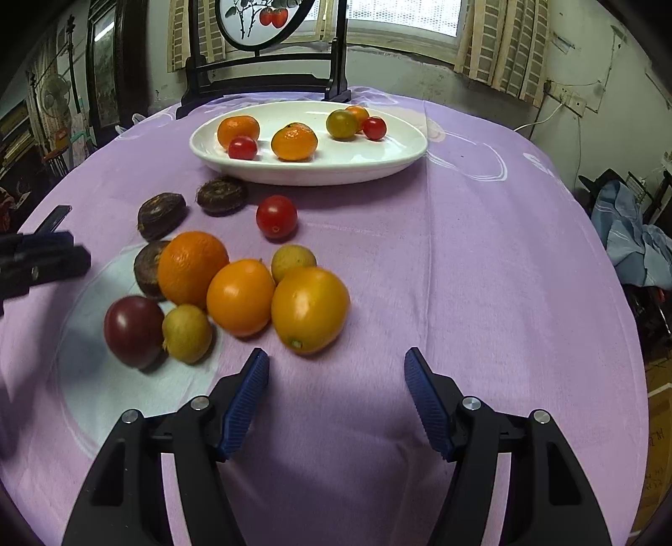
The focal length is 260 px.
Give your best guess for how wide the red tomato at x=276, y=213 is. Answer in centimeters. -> 2.7 centimeters
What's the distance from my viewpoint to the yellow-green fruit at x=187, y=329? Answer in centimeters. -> 10.9 centimeters
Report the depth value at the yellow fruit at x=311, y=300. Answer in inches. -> 4.2 inches
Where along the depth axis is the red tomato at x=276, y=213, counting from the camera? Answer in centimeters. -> 16.1 centimeters
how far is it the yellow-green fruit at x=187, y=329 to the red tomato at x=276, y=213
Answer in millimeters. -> 92 millimeters
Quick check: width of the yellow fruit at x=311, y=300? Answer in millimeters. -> 35 millimeters
